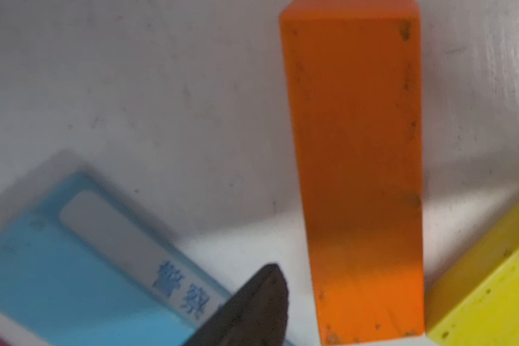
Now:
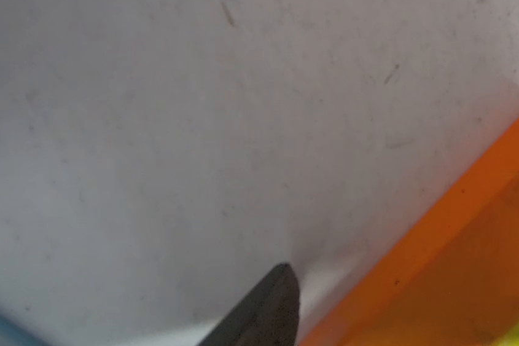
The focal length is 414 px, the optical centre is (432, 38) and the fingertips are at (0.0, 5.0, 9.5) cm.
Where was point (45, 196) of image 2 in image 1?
[156, 89]
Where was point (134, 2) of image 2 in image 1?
out of view
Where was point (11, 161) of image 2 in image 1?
[130, 55]
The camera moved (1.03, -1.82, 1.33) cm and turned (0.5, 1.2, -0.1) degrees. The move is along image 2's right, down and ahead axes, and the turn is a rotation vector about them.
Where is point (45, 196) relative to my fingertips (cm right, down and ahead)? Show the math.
Match in image 1: (156, 89)
Lens distortion: small
With the camera's turn undone = (156, 89) rotated by (-0.5, -1.2, 0.1) degrees = (143, 93)
Disparity in y = 93 - 196 = -103 px
Pixels from centre = 93 - 38 = 55 px
Depth = (focal length * move down - pixels from centre * move ahead) / disparity = (414 * (-1.82) - 55 * 1.33) / (-103) = (-753.48 - 73.15) / (-103) = -826.63 / (-103) = 8.0 cm
Right of the camera ~ -7.6 cm
Down from the camera ~ 2.9 cm
From the fingertips = (right, down, depth) - fingertips = (-7.6, 2.9, 8.0) - (0.0, 5.0, 9.5) = (-7.6, -2.1, -1.5) cm
Would the fingertips close on that exact spot? no
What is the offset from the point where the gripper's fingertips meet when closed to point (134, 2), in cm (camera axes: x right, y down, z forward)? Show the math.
Match in image 1: out of view, so can't triangulate
Depth by eye ~ 7.5 cm
Right of the camera = (x - centre x) * depth / focal length = (134 - 432) * 7.5 / 414 = -5.4 cm
Down from the camera = (y - centre y) * depth / focal length = (2 - 38) * 7.5 / 414 = -0.7 cm
From the fingertips = (right, down, depth) - fingertips = (-5.4, -0.7, 7.5) - (0.0, 5.0, 9.5) = (-5.4, -5.7, -2.0) cm
Would the fingertips close on that exact spot? no
